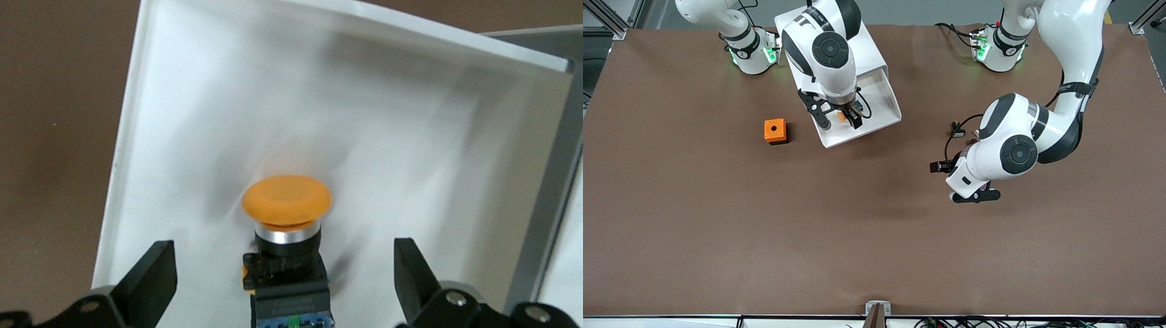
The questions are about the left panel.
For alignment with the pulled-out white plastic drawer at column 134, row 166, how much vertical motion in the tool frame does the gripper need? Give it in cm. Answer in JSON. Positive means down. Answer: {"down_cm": -3.5}
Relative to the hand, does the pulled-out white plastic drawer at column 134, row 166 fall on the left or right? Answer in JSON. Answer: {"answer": "left"}
